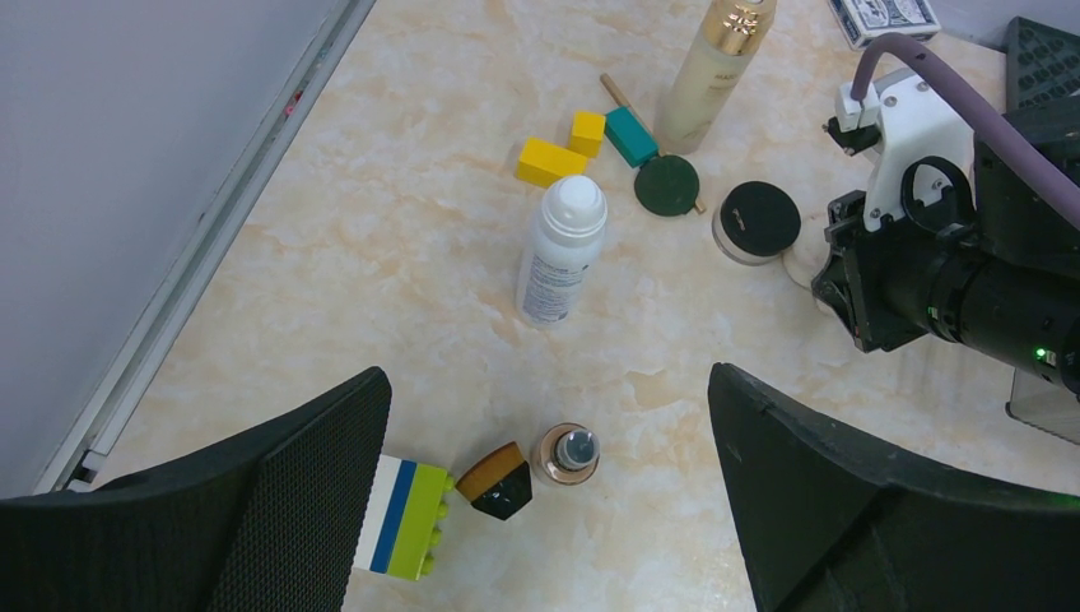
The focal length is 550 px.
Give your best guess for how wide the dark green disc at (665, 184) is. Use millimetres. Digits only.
52
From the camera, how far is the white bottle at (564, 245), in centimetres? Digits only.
28.2
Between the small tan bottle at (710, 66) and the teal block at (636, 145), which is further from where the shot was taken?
teal block
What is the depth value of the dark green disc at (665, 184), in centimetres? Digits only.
44.8
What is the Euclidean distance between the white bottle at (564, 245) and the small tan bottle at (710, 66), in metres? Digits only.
0.194
